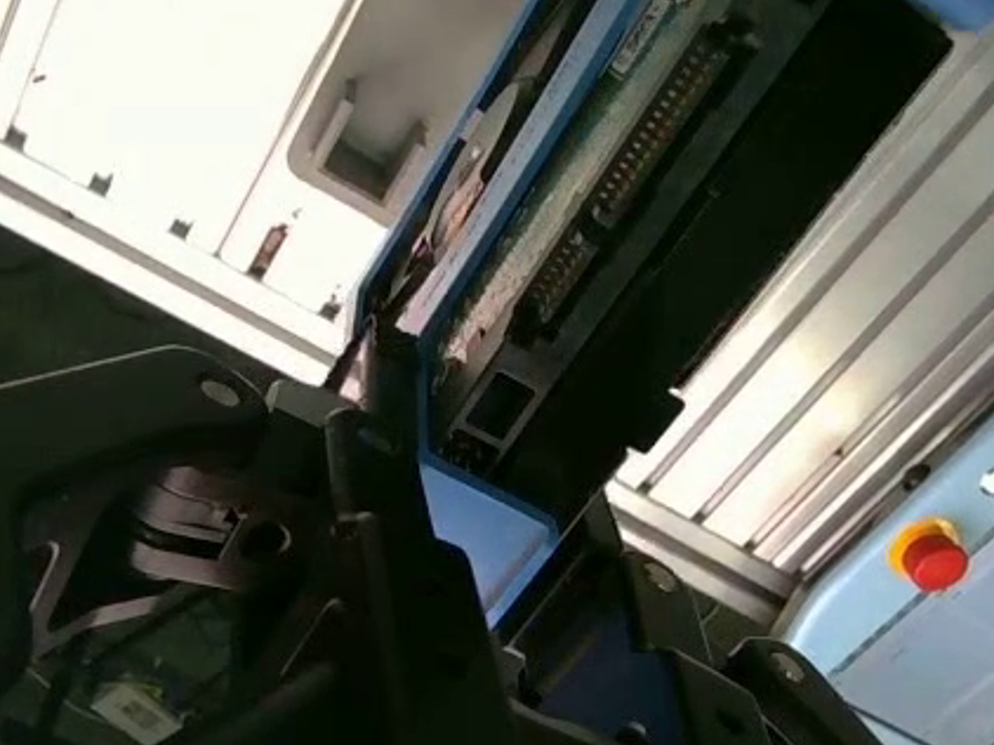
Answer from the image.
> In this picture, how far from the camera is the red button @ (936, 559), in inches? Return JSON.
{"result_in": 18.7}
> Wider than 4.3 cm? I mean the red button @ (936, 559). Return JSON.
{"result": false}
